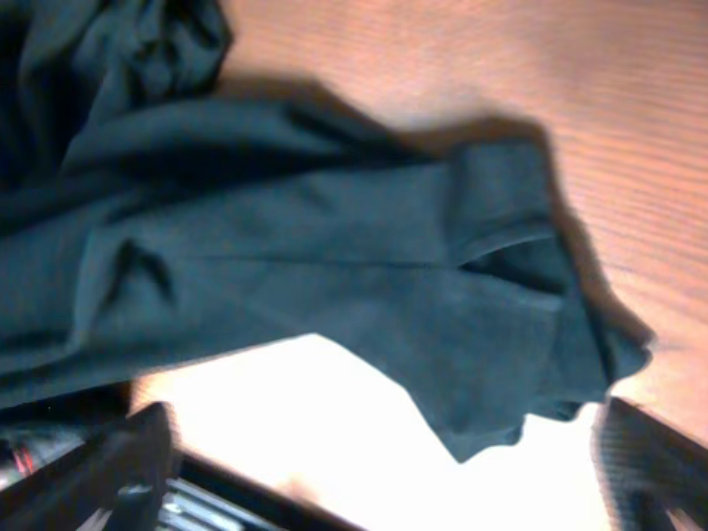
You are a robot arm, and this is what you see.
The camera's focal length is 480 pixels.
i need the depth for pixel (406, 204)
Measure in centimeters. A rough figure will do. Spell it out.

Twenty-three centimetres

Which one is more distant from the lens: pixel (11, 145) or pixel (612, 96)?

Pixel (11, 145)

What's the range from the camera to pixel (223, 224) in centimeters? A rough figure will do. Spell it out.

Twenty-five centimetres

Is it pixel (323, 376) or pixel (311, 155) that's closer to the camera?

Pixel (311, 155)

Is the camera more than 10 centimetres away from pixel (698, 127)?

Yes

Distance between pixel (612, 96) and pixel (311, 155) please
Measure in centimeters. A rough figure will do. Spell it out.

Fourteen centimetres

